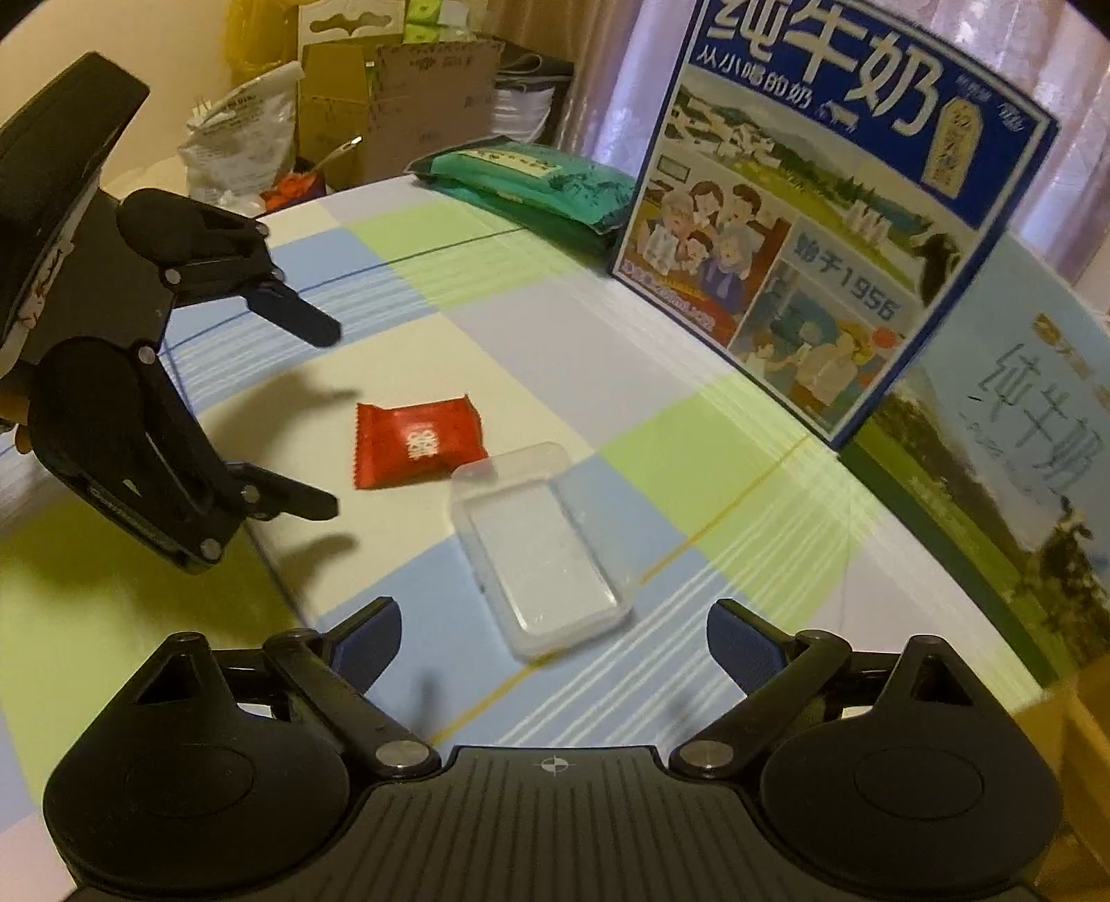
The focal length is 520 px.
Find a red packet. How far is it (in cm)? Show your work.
Pixel: (402, 443)
Edges: (356, 446), (482, 437)
Size in the image = √((482 − 356)² + (446 − 437)²) = 126 px
Actual size ≈ 6.2 cm
Distance from the camera = focal length × actual size / size in the image = 520 × 6.2 / 126 = 25.6 cm
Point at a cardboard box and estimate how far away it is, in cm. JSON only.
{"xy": [425, 98], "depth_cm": 86.8}
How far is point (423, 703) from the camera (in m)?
0.188
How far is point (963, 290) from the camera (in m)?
0.207
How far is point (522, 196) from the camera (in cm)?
38.9
